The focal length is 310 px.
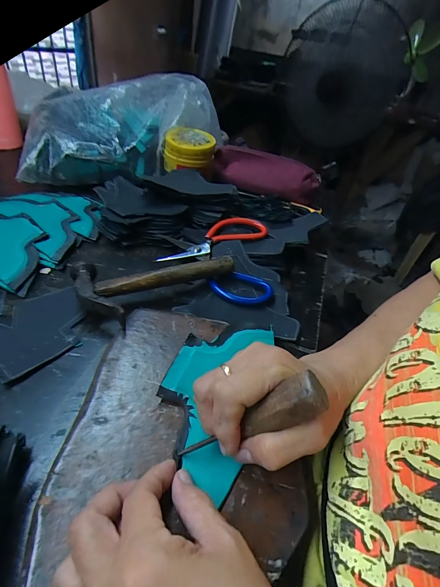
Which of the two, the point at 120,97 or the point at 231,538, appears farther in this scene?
the point at 120,97

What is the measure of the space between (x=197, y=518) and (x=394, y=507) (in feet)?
0.342

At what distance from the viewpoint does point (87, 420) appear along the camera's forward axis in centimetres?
23.6

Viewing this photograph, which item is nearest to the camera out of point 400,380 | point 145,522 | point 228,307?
point 145,522

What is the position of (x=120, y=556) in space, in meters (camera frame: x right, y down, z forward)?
(-0.046, 0.122, 0.142)

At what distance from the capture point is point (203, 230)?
1.526ft

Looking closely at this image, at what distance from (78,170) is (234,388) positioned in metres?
0.530

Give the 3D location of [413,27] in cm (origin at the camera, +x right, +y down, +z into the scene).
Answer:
(95.9, -131.7, 151.5)

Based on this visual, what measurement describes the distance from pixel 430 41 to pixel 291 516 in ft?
6.724

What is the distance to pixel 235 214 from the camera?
0.501 meters

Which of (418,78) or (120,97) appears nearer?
(120,97)

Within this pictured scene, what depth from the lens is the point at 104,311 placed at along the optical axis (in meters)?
0.320

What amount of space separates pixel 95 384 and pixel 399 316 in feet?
0.933

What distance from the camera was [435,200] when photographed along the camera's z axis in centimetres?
160.4

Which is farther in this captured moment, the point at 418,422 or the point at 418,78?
the point at 418,78

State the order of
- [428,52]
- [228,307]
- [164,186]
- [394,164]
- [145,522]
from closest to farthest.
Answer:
1. [145,522]
2. [228,307]
3. [164,186]
4. [428,52]
5. [394,164]

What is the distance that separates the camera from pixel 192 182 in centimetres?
50.1

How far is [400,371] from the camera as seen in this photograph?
0.629 feet

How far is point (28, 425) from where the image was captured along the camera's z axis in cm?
24.7

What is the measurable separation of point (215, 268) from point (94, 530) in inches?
10.94

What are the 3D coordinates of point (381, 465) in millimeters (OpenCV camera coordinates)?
(92, 99, 176)

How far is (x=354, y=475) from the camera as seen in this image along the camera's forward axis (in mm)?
205

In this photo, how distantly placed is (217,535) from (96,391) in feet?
0.479
